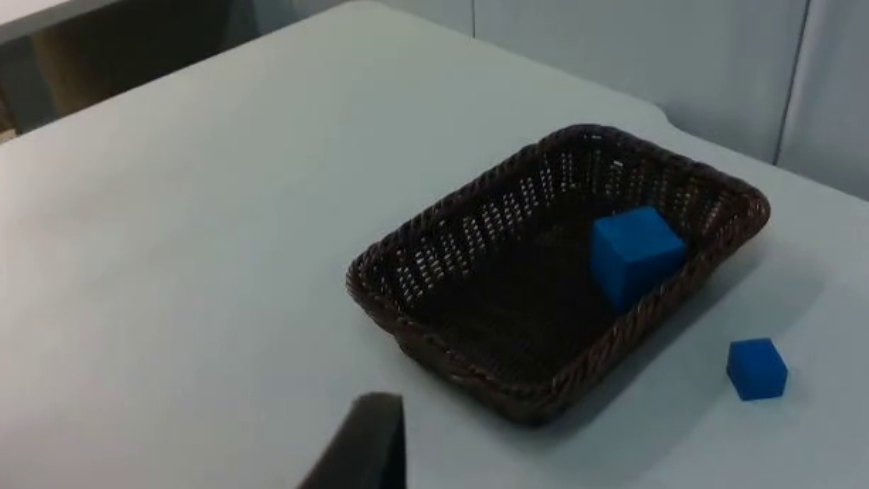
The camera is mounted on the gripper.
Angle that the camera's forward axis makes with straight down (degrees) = 52
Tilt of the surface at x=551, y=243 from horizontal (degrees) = 1
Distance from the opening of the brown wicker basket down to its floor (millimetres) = 58
